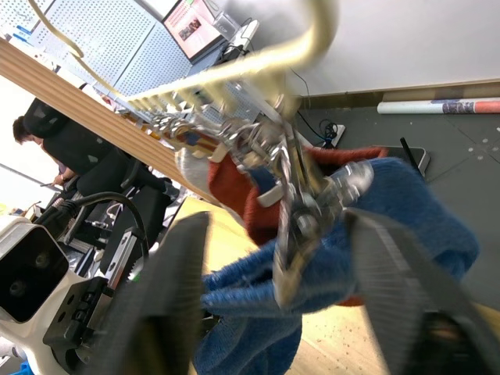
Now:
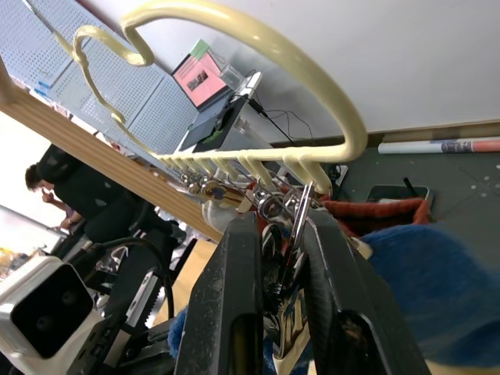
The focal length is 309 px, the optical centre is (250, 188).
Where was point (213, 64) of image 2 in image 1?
[206, 10]
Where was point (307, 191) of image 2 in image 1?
moved
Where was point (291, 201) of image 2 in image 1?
moved
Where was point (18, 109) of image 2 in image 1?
out of view
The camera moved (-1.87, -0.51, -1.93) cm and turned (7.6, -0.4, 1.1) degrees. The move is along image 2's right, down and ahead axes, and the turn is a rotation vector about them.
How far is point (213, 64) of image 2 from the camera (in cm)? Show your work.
Same point in image 1: (206, 10)
Lens distortion: small
Corrected for the turn = (206, 10) rotated by (-7.6, 0.4, -1.1) degrees = (208, 62)
Disparity in x = 208 − 213 = -5 px, too small to triangulate
Estimated depth ≈ 134.6 cm
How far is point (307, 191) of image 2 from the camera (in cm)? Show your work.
Same point in image 1: it moved, so can't triangulate
Estimated depth ≈ 9.7 cm
